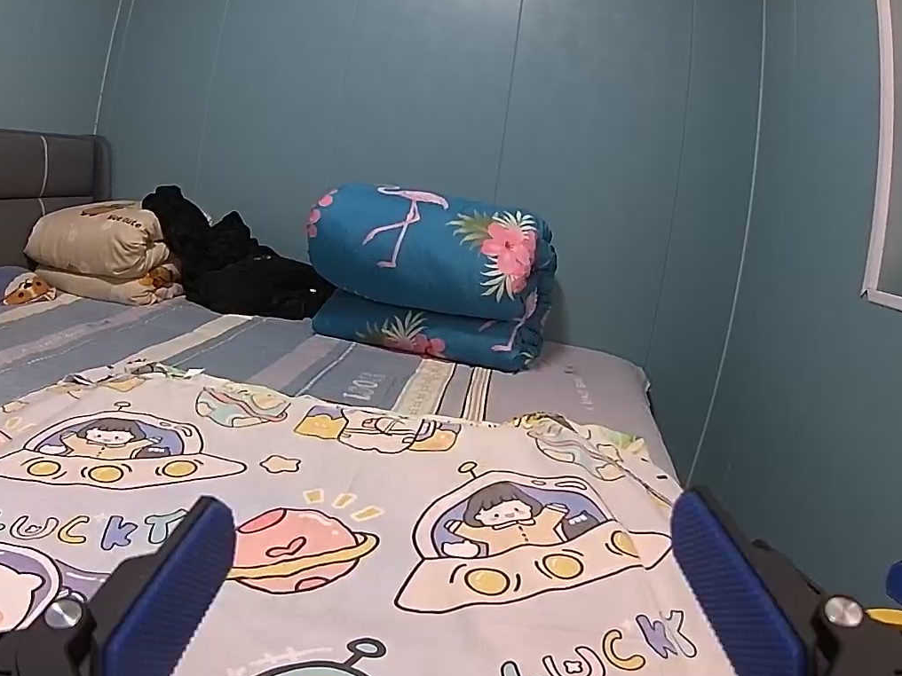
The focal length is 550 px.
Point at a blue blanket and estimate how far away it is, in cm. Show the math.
Position in the image: (390, 245)
Edges: (421, 309), (439, 195)
Apparent span = sqrt((439 - 421)^2 + (309 - 195)^2) = 115 px
Actual span: about 30.3 cm
Depth = focal length * actual span / apparent span = 550 * 30.3 / 115 = 144.9 cm
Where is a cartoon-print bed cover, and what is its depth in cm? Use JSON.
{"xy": [478, 589], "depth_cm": 50.8}
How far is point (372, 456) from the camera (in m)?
0.780
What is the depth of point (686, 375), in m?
1.771
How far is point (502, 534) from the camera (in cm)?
60.3
